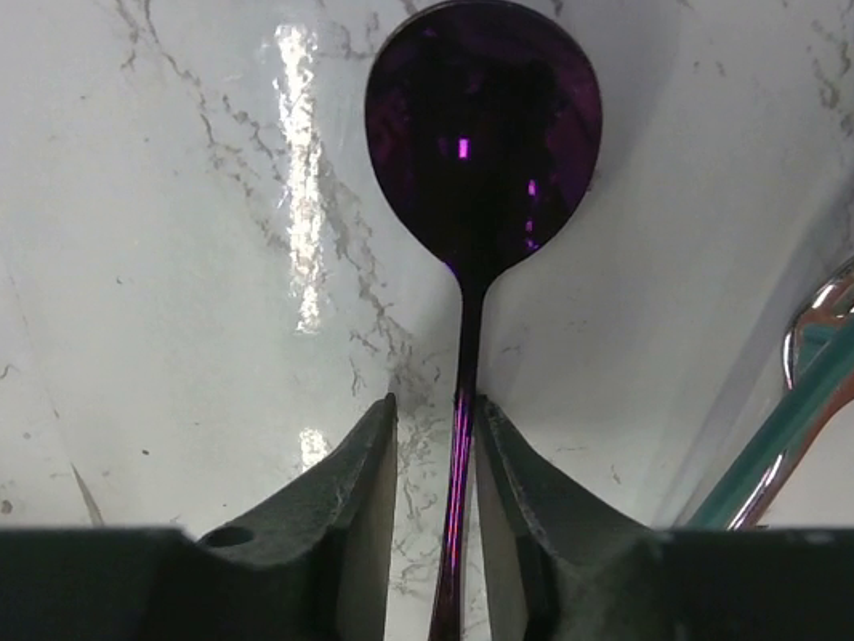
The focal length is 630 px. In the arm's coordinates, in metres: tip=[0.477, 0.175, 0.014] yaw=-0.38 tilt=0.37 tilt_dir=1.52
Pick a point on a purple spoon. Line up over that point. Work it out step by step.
Purple spoon: pixel (483, 119)
Where the gripper would land: (436, 406)
Offset right in the image ~ 0.011 m
Offset up in the image ~ 0.070 m
Image right, in the arm's axes = (cos(yaw), sin(yaw)) = (cos(-0.38), sin(-0.38)) = (0.929, -0.371)
Image up, in the arm's axes = (-sin(yaw), cos(yaw)) = (0.371, 0.929)
Move = offset right * image right + offset up * image up = 0.011 * (0.929, -0.371) + 0.070 * (0.371, 0.929) = (0.036, 0.061) m
Goal = tip + move = (0.477, 0.175) + (0.036, 0.061) = (0.513, 0.236) m
Length of the move = sqrt(0.036**2 + 0.061**2) = 0.071 m
Lined up already (within 0.02 m)? 0.071 >= 0.02, so no
